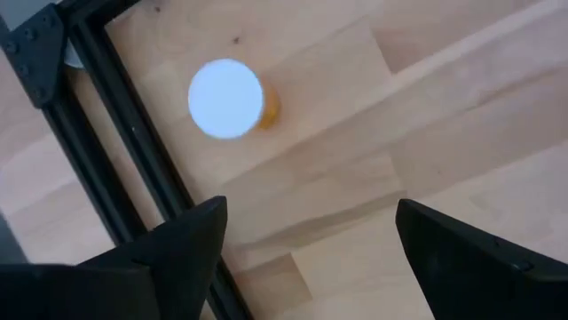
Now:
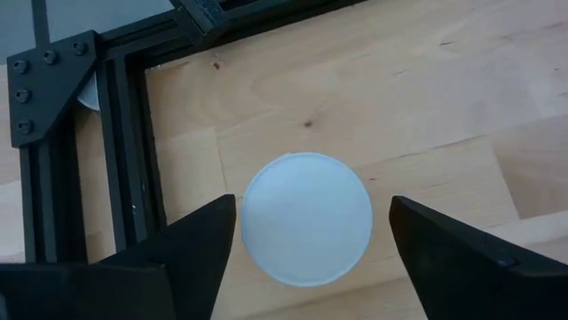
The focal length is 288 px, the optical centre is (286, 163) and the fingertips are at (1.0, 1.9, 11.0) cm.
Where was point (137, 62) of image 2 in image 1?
[95, 21]
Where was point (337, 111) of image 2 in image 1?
[253, 26]
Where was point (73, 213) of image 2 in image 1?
[96, 146]
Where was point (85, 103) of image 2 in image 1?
[71, 64]
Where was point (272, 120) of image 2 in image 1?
[209, 43]
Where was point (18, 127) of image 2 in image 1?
[34, 93]
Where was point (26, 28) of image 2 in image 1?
out of view
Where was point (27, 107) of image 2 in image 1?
[32, 77]
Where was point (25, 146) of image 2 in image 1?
[44, 107]
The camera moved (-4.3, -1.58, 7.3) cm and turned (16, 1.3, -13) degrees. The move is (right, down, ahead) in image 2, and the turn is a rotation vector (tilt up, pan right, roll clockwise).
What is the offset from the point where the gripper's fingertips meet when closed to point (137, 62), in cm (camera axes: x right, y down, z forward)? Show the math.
Match in image 1: (95, 21)
Lens distortion: small, but there's too little parallax to triangulate reliably
Depth by eye ≈ 18.5 cm
Right of the camera = (x - centre x) × depth / focal length = (137 - 286) × 18.5 / 288 = -9.6 cm
Down from the camera = (y - centre y) × depth / focal length = (62 - 163) × 18.5 / 288 = -6.5 cm
From the fingertips = (right, down, depth) - fingertips = (-9.6, -6.5, 18.5) - (1.0, 1.9, 11.0) = (-10.6, -8.4, 7.5) cm
Between the fingers? no
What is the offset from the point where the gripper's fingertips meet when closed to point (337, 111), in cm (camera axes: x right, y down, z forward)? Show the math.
Match in image 1: (253, 26)
Lens distortion: small
Without the rotation = (253, 26) rotated by (-16, -1.3, 13) degrees = (270, 110)
Parallax in x = 270 - 337 = -67 px
Pixels from centre = 270 - 286 = -16 px
Depth = (focal length × move right - pixels from centre × move ahead) / parallax = (288 × (-4.3) - (-16) × 7.3) / (-67) = (-1238.4 - (-116.8)) / (-67) = -1121.6 / (-67) = 16.7 cm
Right of the camera = (x - centre x) × depth / focal length = (337 - 286) × 16.7 / 288 = 3.0 cm
Down from the camera = (y - centre y) × depth / focal length = (111 - 163) × 16.7 / 288 = -3.0 cm
From the fingertips = (right, down, depth) - fingertips = (3.0, -3.0, 16.7) - (1.0, 1.9, 11.0) = (2.0, -4.9, 5.7) cm
Between the fingers? no
